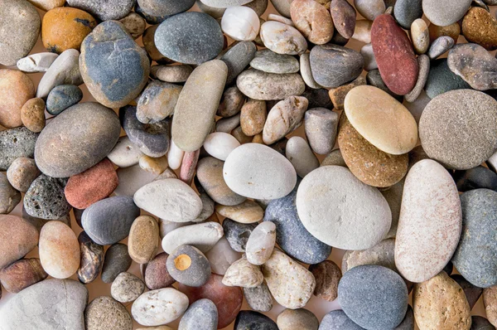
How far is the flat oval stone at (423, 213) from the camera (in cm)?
45.0
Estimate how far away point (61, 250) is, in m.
0.464
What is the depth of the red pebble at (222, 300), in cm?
46.8
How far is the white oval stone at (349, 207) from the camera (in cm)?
45.6
